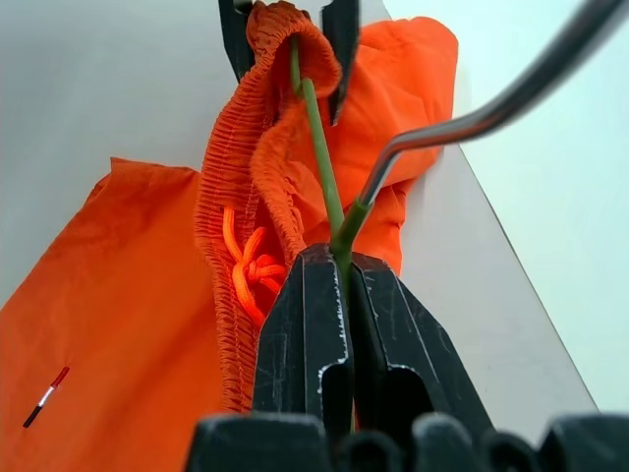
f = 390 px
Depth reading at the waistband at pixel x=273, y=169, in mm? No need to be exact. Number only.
137
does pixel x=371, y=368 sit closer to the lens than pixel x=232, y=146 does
yes
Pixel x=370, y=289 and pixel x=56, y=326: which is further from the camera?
pixel x=56, y=326
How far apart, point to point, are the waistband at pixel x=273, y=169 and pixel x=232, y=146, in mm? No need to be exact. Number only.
22
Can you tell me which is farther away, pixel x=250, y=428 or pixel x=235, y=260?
pixel x=235, y=260
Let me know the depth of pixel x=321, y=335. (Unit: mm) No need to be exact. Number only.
61
